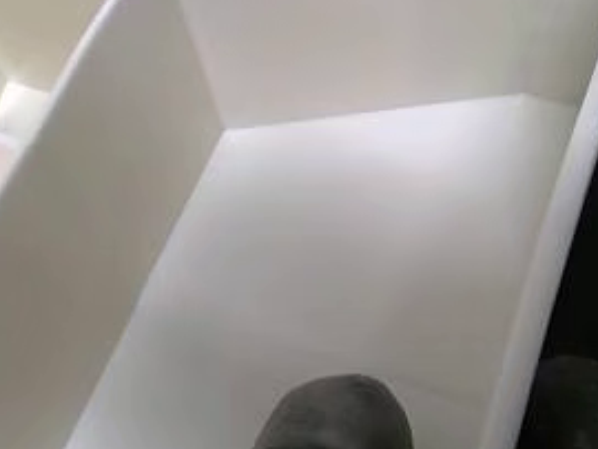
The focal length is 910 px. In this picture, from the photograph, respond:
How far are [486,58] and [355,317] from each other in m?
0.04

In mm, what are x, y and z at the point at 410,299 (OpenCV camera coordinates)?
(17, 11, 132)

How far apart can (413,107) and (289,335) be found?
0.147 feet

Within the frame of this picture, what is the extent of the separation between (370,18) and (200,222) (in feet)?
0.14

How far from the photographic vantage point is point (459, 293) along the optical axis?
0.422 ft

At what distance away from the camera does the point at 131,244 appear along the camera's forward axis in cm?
14.0

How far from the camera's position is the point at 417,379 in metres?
0.12

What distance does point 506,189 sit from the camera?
5.29 inches

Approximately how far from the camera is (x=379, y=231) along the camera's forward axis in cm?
14.1

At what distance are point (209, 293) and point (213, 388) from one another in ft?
0.06

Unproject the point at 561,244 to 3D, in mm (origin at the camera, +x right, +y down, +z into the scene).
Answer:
(23, 2, 79)

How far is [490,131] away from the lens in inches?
5.62

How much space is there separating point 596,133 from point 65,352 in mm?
78

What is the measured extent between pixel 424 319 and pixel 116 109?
53 millimetres

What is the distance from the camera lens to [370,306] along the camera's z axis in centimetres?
13.4

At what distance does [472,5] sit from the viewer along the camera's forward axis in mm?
132

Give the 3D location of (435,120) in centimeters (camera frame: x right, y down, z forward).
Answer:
(2.2, -1.7, 14.9)

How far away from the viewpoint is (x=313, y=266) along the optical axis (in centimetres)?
14.0
